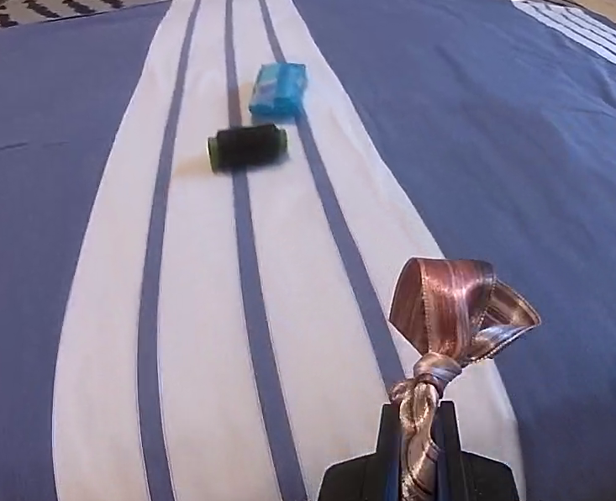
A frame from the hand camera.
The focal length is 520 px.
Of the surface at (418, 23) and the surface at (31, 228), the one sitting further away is the surface at (418, 23).
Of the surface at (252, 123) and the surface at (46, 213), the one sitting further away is the surface at (252, 123).
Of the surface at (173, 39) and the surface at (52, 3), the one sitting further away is the surface at (52, 3).
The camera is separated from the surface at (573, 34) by 30 inches.
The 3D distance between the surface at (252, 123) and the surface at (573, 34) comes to 26 inches.
